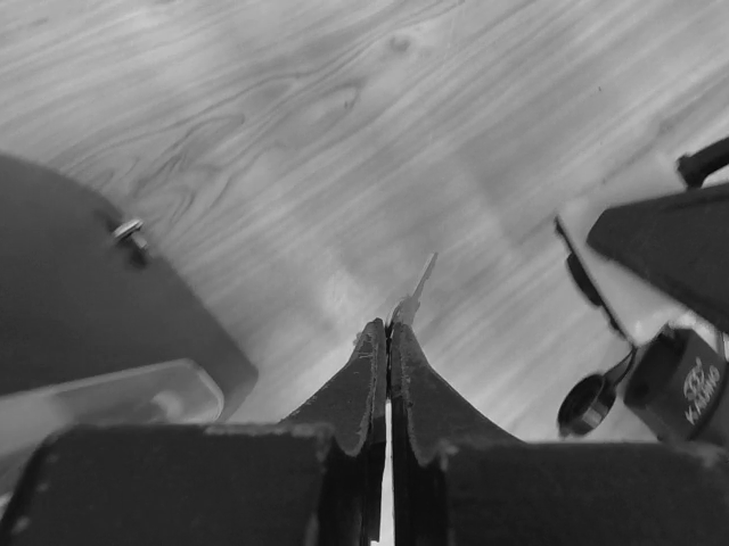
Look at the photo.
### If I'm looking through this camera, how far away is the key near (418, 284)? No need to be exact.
About 22 centimeters from the camera.

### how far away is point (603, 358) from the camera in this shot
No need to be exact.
That's 25 centimeters.

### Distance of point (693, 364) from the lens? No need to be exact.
Maybe 24 centimeters.

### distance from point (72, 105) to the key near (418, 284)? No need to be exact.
It's about 16 centimeters.

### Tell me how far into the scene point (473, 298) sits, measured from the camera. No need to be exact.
Around 23 centimeters.

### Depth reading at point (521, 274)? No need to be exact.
I'd estimate 24 centimeters.

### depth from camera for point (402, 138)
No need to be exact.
23 centimeters, roughly.

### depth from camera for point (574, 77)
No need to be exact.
Around 25 centimeters.

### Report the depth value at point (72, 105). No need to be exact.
It's roughly 19 centimeters from the lens.

